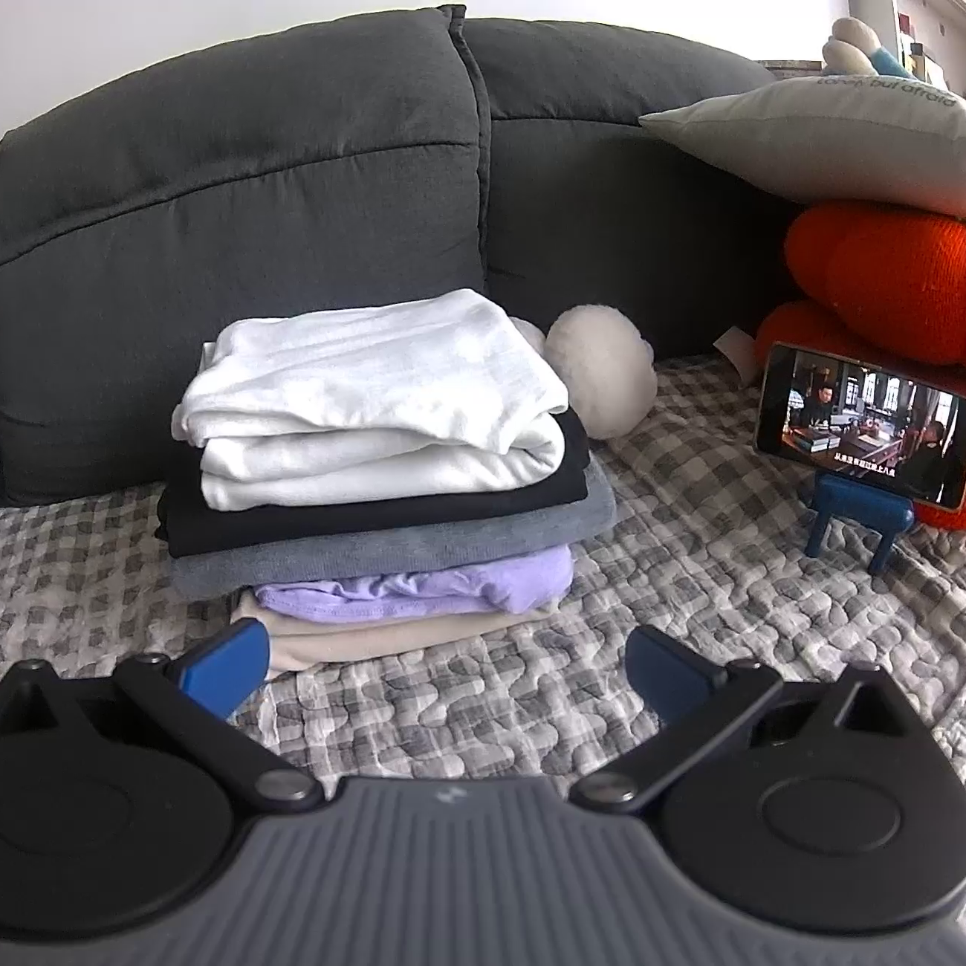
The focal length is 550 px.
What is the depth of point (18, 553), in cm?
40.4
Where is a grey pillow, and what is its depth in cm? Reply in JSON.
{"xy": [837, 142], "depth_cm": 28.0}
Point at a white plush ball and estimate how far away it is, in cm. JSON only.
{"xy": [607, 380], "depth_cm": 40.2}
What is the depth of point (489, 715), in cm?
26.8
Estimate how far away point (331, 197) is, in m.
0.44
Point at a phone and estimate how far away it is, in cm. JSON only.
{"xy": [871, 432], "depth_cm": 27.7}
